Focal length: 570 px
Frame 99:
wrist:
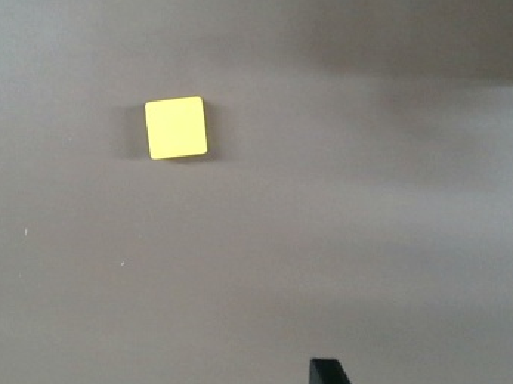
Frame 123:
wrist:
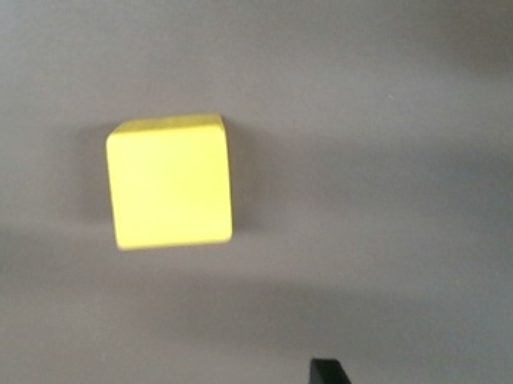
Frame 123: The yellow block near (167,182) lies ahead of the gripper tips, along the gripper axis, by 79 mm.
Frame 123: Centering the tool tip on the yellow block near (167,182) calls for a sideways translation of 5 mm right.
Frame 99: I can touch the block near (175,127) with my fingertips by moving 6 mm right, 53 mm up and 337 mm forward.
